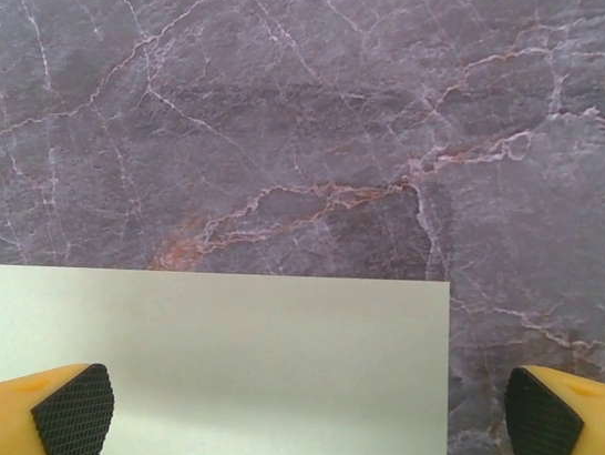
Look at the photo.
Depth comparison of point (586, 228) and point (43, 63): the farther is point (43, 63).
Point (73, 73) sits 4.6 in from the camera.
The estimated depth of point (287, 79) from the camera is 4.1 in.
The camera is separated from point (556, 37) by 3.7 in.
